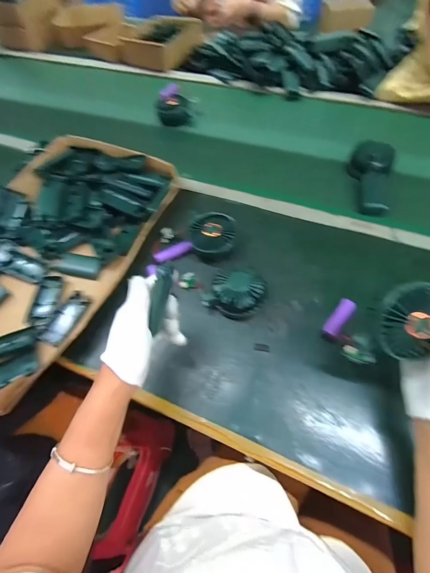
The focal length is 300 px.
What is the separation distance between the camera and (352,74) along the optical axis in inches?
29.83

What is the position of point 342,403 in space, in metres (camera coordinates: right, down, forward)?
(0.172, 0.157, 0.403)

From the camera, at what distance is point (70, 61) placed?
1.120 metres

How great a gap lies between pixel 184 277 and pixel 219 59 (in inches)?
30.85

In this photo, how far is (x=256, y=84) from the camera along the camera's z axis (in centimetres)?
83.2

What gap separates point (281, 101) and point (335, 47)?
18.6 cm

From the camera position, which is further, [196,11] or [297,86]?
[196,11]

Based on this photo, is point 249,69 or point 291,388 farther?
point 249,69

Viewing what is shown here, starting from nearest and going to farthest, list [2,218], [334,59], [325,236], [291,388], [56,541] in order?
[56,541] < [291,388] < [325,236] < [2,218] < [334,59]

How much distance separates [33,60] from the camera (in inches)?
43.66

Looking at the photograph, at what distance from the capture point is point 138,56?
0.925 m

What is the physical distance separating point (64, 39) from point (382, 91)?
1.108 meters

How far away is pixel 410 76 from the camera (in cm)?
71.8

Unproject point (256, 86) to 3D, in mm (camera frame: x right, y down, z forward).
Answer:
(117, -559, 836)

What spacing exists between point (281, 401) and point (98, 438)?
0.240 m

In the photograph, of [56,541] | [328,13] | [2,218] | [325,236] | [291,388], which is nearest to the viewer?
[56,541]

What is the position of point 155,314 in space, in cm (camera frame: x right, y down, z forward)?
(-7.1, 3.3, 35.7)

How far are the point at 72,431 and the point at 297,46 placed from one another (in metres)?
1.010

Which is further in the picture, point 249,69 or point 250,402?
point 249,69

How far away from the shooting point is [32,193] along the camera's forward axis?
2.020ft

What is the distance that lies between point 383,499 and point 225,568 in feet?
0.709

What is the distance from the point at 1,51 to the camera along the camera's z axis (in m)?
1.090

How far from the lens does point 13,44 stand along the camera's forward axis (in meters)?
1.080
